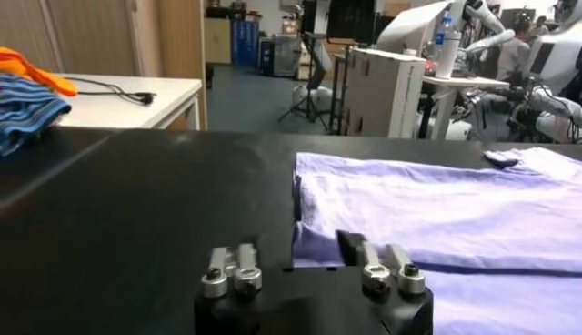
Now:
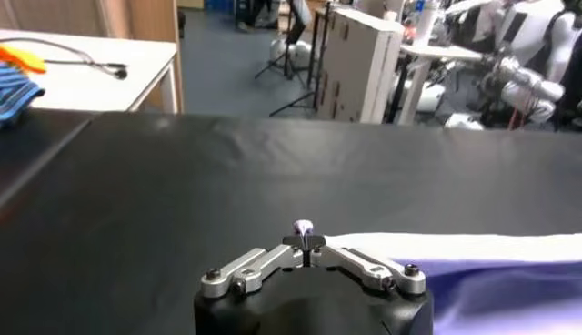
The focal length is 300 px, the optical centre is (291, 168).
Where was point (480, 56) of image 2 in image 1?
[509, 85]
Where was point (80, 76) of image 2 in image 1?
[108, 104]
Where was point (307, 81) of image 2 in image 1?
[329, 123]
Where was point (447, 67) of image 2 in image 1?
[474, 101]
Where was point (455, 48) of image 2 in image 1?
[480, 79]
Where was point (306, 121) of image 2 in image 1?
[331, 136]
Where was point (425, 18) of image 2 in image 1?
[446, 50]
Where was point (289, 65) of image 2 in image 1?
[311, 108]
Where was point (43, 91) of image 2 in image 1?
[69, 107]
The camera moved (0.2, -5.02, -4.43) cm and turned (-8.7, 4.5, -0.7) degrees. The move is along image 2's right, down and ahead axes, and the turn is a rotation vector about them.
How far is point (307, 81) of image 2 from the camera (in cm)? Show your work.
Match in image 1: (329, 123)
Lens distortion: small
With the camera's turn undone = (329, 123) rotated by (8.7, -4.5, 0.7) degrees = (307, 76)
Parallax in y = 76 − 81 = -5 px, too small to triangulate
Estimated depth ≈ 331.4 cm
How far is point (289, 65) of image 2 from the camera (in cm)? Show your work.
Match in image 1: (311, 108)
Lens distortion: small
With the camera's turn undone = (311, 108) rotated by (8.7, -4.5, 0.7) degrees = (289, 59)
Parallax in y = 59 − 65 = -6 px, too small to triangulate
Estimated depth ≈ 352.3 cm
